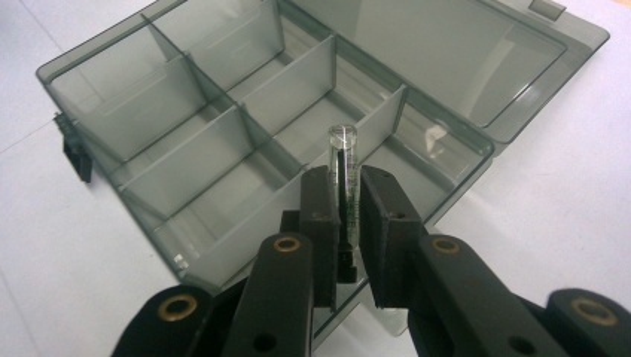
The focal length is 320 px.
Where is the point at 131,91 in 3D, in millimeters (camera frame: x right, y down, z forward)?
(-93, -44, 163)

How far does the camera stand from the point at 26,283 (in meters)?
0.16

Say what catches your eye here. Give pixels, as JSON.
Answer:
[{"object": "small clear vial", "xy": [343, 174]}]

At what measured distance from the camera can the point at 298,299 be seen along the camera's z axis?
0.06 metres

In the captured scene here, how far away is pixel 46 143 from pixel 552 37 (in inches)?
13.01

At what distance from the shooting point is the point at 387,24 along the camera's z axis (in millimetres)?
226

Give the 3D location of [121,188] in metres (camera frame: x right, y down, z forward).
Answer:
(-0.082, 0.004, 0.136)

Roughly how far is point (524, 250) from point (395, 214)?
12.0cm

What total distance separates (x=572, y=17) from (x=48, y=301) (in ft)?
1.16

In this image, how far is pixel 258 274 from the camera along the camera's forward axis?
6.1 centimetres

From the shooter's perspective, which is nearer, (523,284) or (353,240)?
(353,240)

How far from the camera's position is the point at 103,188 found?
0.18m

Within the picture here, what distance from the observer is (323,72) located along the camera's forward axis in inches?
7.21

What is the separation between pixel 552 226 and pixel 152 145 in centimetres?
22.3

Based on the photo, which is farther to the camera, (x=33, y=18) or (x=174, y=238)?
(x=33, y=18)

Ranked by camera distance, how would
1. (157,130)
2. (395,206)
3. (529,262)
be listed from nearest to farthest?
(395,206)
(529,262)
(157,130)

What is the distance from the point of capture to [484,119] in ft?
0.62

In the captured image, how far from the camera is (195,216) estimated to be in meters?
0.17
